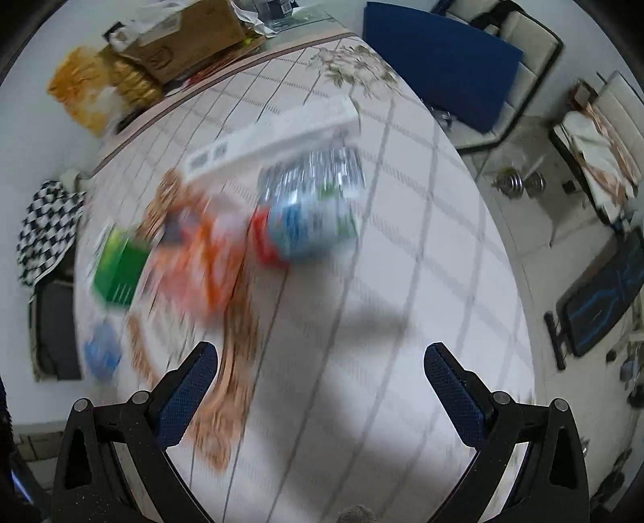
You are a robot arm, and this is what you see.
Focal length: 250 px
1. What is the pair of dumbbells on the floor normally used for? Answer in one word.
Exercise
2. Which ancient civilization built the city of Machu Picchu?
The Inca
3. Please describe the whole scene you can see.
You are looking down at a table with a pale, criss-cross patterned cover, holding a long white box, a clear plastic bottle, a green box and an orange plastic packet. Chairs stand around it, and there is exercise equipment on the tiled floor to the right. Your two dark gripper fingers reach in from the bottom of the view.
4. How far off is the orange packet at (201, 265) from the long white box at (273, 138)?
About 15.1 cm, straight-line.
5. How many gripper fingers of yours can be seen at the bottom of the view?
Two fingers
